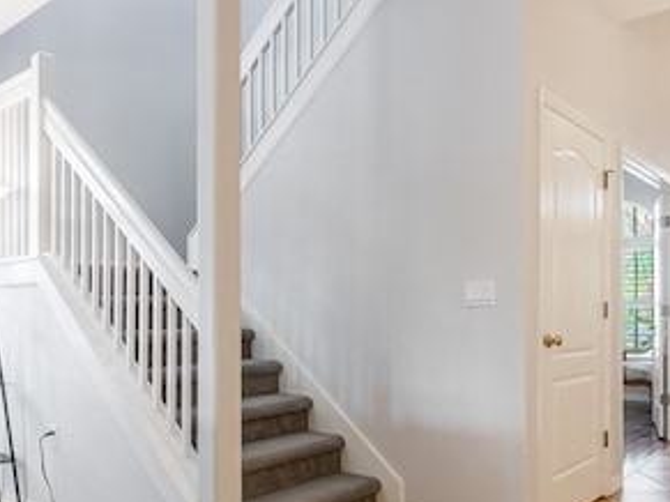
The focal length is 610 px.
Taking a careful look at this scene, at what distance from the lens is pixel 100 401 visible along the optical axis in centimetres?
279

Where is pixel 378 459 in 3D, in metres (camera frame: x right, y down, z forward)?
(0.24, 1.10, 3.08)

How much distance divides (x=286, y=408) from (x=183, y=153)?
2802mm

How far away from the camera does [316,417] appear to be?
3352 millimetres

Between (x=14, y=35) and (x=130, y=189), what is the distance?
123cm

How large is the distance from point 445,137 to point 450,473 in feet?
5.34

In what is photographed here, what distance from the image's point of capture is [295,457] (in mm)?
2951

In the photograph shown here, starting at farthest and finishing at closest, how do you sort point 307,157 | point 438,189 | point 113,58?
point 113,58 > point 307,157 > point 438,189

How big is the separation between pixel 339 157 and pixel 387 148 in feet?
1.07

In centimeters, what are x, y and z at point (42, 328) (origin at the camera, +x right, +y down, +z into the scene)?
(-147, 41, 321)

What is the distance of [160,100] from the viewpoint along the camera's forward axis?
5.19m

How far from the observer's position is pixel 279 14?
13.4ft

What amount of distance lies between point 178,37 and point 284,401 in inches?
132

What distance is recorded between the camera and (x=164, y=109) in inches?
205

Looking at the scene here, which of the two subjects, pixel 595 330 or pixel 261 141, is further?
pixel 261 141

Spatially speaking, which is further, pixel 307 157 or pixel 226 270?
pixel 307 157

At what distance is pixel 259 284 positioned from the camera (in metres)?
3.80

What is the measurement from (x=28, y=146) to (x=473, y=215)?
247 centimetres

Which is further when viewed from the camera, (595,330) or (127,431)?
(595,330)

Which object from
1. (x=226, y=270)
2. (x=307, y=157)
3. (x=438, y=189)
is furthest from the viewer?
(x=307, y=157)

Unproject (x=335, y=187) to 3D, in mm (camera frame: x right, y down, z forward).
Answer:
(17, -333, 3404)

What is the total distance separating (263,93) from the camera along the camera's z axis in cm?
410

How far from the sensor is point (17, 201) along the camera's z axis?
3.61m
